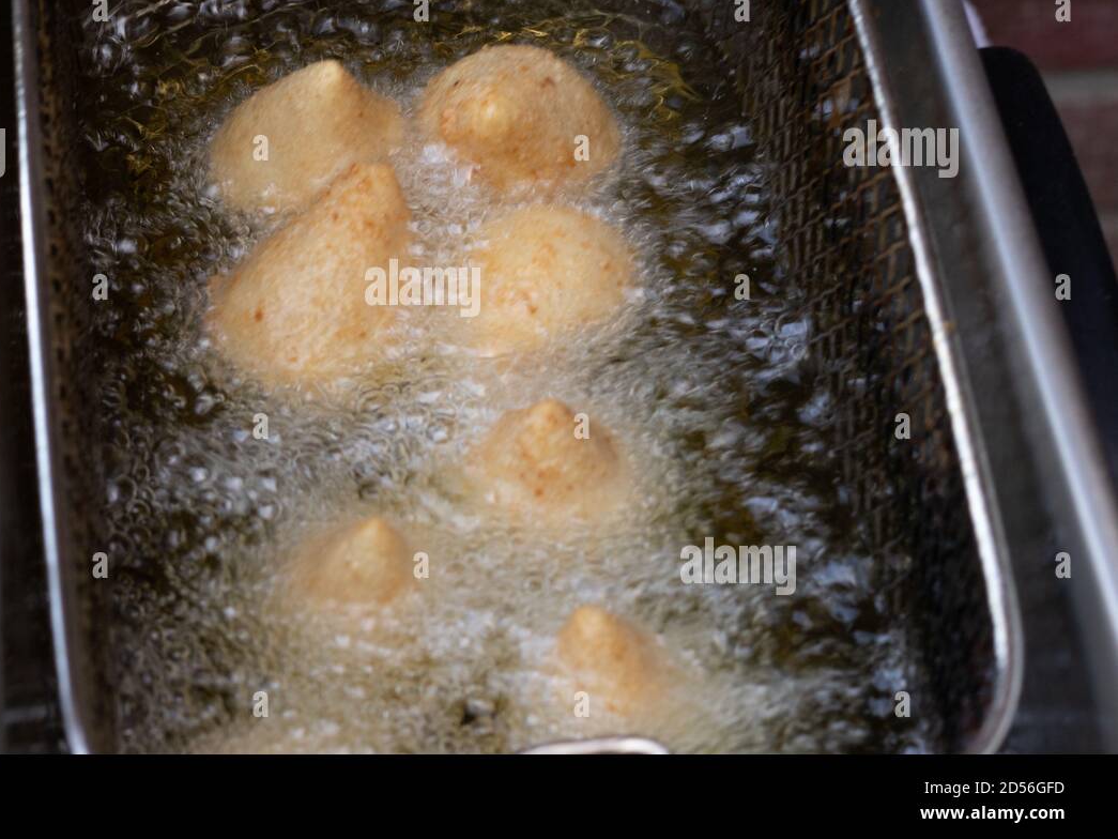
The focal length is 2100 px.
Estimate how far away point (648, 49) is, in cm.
62.7
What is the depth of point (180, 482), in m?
0.52
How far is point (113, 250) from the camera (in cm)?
56.4
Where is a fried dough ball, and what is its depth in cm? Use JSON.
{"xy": [316, 286], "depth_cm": 54.0}
